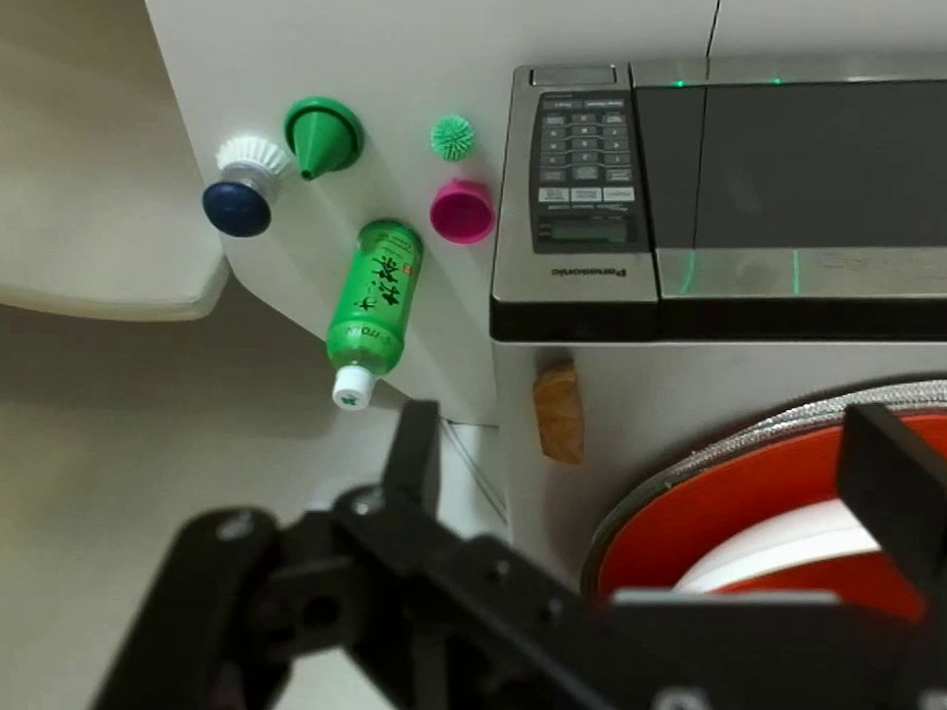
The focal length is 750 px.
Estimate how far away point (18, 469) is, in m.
0.904
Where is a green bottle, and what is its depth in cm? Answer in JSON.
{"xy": [375, 296], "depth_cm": 65.9}
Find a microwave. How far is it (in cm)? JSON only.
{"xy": [919, 163], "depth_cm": 45.5}
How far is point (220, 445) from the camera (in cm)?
93.5
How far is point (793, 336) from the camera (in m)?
0.391
